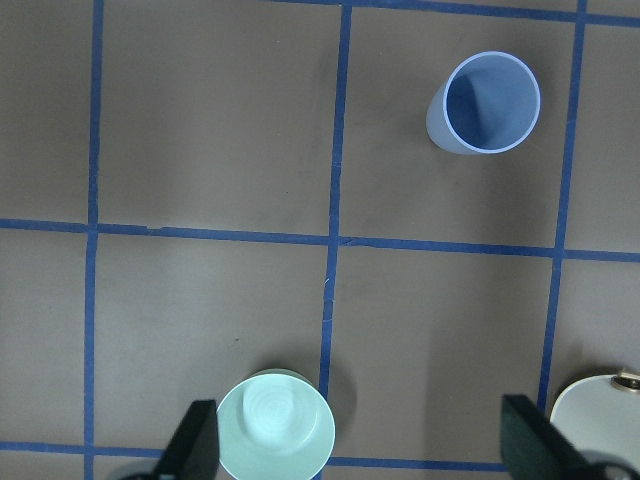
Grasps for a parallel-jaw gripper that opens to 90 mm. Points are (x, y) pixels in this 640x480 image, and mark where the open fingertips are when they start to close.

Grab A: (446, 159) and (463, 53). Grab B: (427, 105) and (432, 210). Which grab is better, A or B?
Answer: A

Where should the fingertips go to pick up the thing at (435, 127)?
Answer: [[455, 61], [500, 157]]

